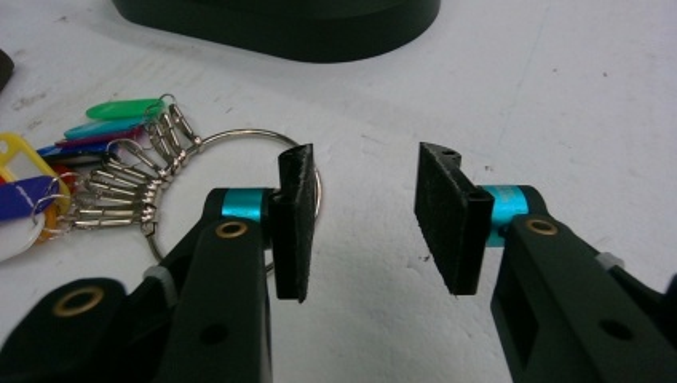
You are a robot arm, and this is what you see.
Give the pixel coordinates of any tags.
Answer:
(72, 168)
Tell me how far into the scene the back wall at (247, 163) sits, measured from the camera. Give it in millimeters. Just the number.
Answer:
Not in view
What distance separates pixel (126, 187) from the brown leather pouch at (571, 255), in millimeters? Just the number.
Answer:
Not found
